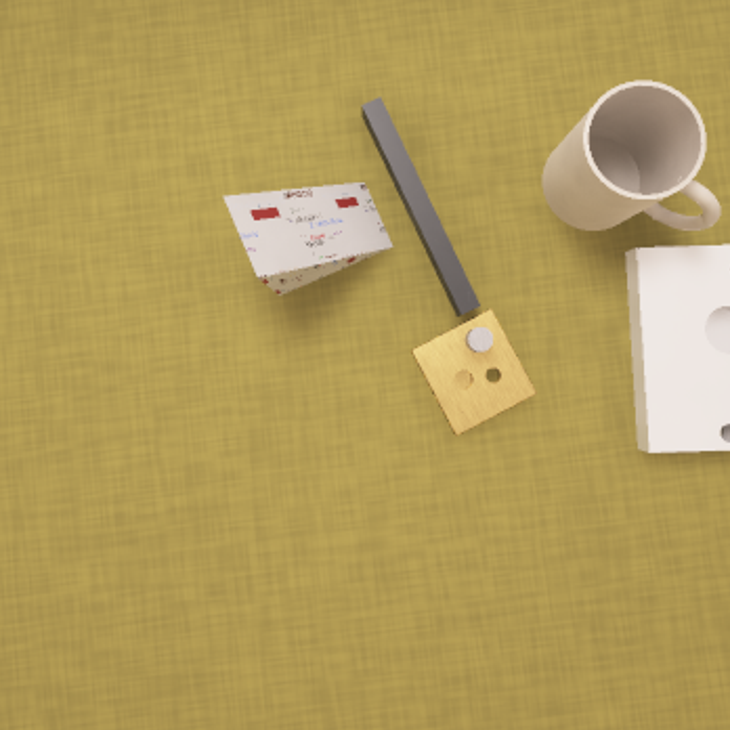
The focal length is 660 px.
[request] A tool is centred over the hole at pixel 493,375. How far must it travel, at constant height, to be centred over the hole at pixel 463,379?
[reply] 2cm
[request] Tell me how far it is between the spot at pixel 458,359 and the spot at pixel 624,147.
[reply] 20cm
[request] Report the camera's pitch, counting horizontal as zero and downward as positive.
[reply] 90 degrees
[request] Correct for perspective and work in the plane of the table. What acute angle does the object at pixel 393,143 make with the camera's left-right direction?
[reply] 65 degrees
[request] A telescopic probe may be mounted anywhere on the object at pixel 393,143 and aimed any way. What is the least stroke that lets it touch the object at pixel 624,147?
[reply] 8cm
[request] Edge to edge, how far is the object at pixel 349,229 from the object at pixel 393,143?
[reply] 2cm
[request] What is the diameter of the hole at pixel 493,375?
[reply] 1cm
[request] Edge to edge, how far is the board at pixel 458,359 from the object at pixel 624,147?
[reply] 9cm
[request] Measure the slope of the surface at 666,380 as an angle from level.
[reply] 0 degrees
